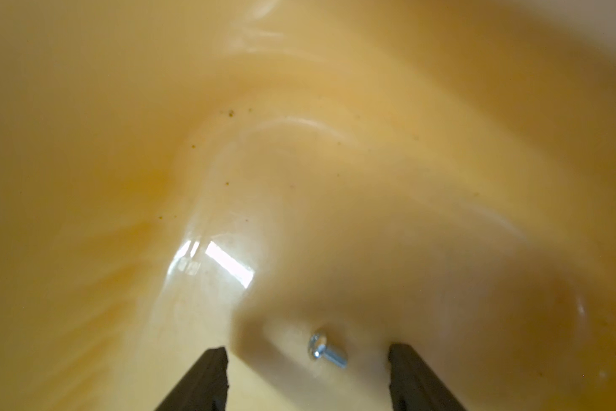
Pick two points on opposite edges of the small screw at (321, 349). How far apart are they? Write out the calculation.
Real span ≈ 1.4 cm
Edge pixels: (310, 337), (337, 366)
Span in the image = √((337 - 310)² + (366 - 337)²) = 40 px
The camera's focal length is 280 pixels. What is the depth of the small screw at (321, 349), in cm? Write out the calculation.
Depth = focal length × real span / span in the image = 280 × 1.4 / 40 = 9.8 cm
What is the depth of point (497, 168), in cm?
8.6
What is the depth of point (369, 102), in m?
0.086
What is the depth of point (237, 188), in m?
0.098
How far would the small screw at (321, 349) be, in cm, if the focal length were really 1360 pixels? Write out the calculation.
Depth = focal length × real span / span in the image = 1360 × 1.4 / 40 = 47.6 cm
